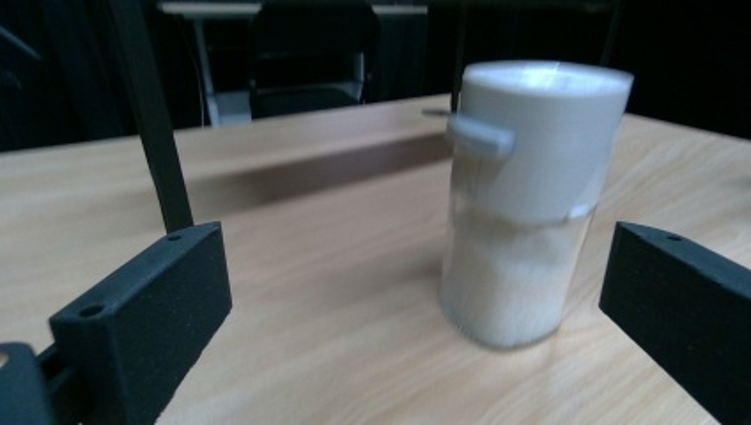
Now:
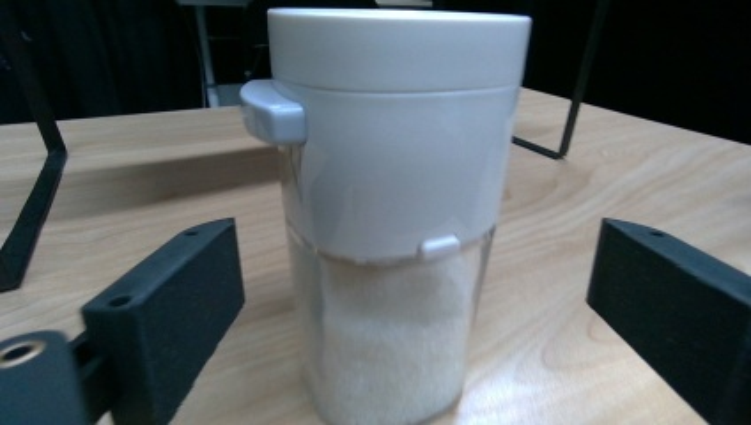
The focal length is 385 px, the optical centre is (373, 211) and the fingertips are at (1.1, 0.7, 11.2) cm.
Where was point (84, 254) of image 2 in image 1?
[235, 245]
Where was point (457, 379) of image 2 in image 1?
[560, 309]
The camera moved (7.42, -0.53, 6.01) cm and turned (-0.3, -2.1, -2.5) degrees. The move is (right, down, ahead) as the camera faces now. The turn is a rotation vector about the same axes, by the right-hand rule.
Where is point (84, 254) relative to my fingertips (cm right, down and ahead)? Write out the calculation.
Same point in image 1: (235, 245)
Lens distortion: small
Without the rotation = (235, 245) rotated by (0.3, 2.1, 2.5) degrees = (249, 237)
Parallax in x = 249 - 84 = 165 px
Pixels from centre = 249 - 373 = -124 px
Depth = (focal length × move right - pixels from centre × move ahead) / parallax = (385 × 7.42 - (-124) × 6.01) / 165 = (2856.7 - (-745.24)) / 165 = 3601.94 / 165 = 21.8 cm
Right of the camera ≈ -16.6 cm
Down from the camera ≈ 2.4 cm
From the fingertips = (right, down, depth) - fingertips = (-16.6, 2.4, 21.8) - (1.1, 0.7, 11.2) = (-17.7, 1.7, 10.6) cm
Between the fingers? no
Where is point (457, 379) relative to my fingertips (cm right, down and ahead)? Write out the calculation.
Same point in image 1: (560, 309)
Lens distortion: small
Without the rotation = (560, 309) rotated by (0.3, 2.1, 2.5) degrees = (573, 317)
Parallax in x = 573 - 457 = 116 px
Pixels from centre = 573 - 373 = 200 px
Depth = (focal length × move right - pixels from centre × move ahead) / parallax = (385 × 7.42 - 200 × 6.01) / 116 = (2856.7 - 1202) / 116 = 1654.7 / 116 = 14.3 cm
Right of the camera = (x - centre x) × depth / focal length = (457 - 373) × 14.3 / 385 = 3.1 cm
Down from the camera = (y - centre y) × depth / focal length = (379 - 211) × 14.3 / 385 = 6.2 cm
From the fingertips = (right, down, depth) - fingertips = (3.1, 6.2, 14.3) - (1.1, 0.7, 11.2) = (2.0, 5.5, 3.1) cm
Between the fingers? no
